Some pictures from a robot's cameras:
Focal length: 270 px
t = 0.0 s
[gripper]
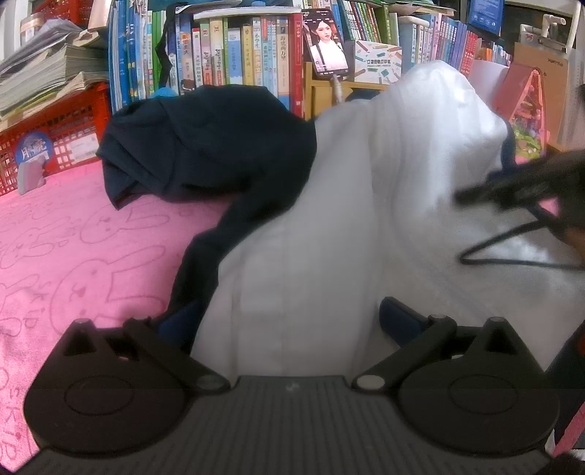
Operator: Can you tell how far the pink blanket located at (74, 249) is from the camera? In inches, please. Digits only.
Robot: 7.5
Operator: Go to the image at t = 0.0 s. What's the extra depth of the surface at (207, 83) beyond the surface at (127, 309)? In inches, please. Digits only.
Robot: 11.0
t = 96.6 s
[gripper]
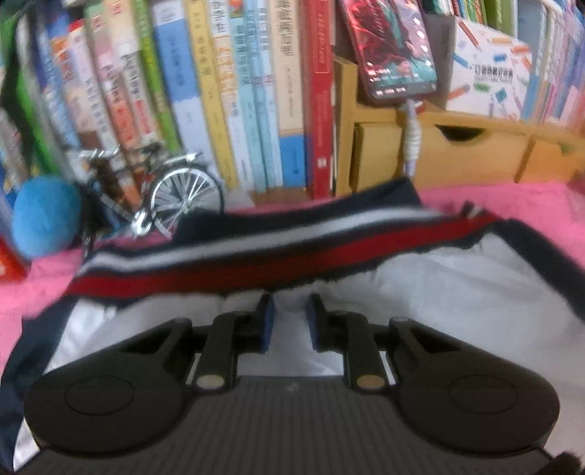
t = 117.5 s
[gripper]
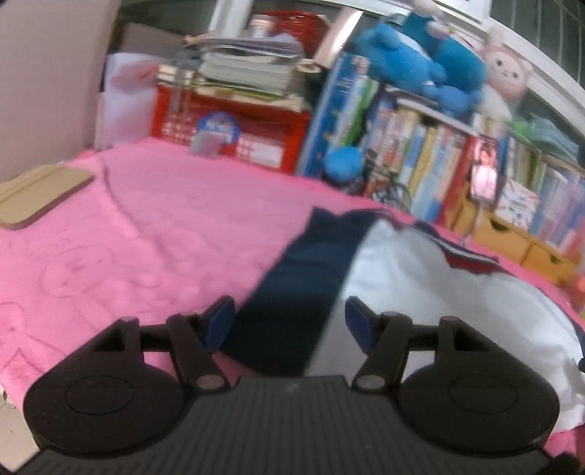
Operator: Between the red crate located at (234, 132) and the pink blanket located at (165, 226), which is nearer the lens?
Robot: pink blanket
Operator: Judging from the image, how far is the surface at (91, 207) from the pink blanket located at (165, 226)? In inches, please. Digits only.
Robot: 4.0
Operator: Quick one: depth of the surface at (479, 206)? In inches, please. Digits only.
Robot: 19.3
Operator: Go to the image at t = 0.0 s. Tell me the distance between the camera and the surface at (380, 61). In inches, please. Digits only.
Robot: 18.0
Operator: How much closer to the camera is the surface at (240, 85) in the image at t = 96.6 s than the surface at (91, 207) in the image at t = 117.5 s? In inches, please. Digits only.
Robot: 2.2
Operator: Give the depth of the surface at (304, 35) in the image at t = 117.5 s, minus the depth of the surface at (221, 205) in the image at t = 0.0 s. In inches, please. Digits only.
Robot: 8.0
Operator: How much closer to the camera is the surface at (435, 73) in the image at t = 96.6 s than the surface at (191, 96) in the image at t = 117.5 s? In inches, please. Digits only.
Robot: 12.0
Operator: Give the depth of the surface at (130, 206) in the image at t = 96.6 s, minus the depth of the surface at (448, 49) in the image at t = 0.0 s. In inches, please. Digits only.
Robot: -10.8
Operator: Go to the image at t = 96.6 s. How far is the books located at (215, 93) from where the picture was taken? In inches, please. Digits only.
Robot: 7.8
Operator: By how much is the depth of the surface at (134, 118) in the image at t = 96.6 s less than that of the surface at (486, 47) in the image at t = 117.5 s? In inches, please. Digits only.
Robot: 10.0
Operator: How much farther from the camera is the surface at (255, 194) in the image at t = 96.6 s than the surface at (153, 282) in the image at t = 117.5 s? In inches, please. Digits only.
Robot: 2.9
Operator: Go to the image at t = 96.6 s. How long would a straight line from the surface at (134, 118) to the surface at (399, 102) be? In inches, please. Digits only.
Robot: 8.5
